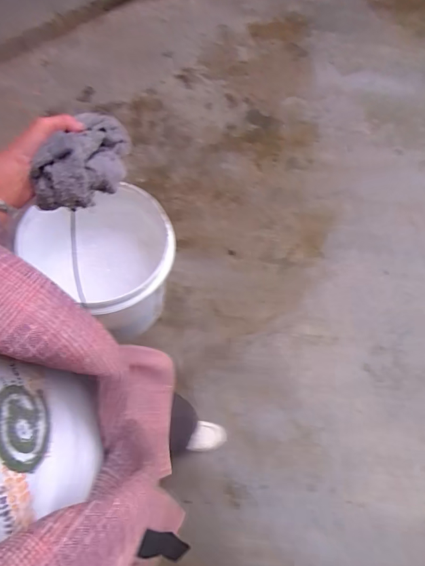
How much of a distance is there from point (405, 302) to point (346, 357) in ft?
1.148

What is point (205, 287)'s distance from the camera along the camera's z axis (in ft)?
5.255

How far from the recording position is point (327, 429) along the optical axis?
133.2 cm

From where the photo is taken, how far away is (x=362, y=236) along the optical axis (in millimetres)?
1685

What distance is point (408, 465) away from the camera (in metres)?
1.279

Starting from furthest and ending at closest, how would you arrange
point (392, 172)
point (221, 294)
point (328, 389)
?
point (392, 172) → point (221, 294) → point (328, 389)

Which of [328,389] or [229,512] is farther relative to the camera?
[328,389]

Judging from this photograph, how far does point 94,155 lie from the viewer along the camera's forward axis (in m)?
0.505

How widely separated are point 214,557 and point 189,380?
535 mm

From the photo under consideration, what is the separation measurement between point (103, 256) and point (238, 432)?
0.826 metres

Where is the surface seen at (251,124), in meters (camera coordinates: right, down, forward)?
(0.200, -0.812, 2.027)

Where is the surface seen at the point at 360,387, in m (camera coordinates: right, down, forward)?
(0.523, 0.367, 1.395)

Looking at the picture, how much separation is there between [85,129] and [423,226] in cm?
163.8

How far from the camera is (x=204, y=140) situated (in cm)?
194.0

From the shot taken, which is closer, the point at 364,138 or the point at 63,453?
the point at 63,453

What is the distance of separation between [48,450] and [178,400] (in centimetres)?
67.0

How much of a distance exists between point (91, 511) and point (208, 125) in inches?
79.27

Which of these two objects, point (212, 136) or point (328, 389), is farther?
point (212, 136)

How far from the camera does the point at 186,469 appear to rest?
126.9 cm

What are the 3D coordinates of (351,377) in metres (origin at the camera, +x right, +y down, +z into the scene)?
(0.495, 0.337, 1.409)

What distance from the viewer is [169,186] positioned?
1838 millimetres

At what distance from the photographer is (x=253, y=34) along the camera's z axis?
2.375 meters

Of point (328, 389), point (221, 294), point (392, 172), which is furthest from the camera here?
point (392, 172)
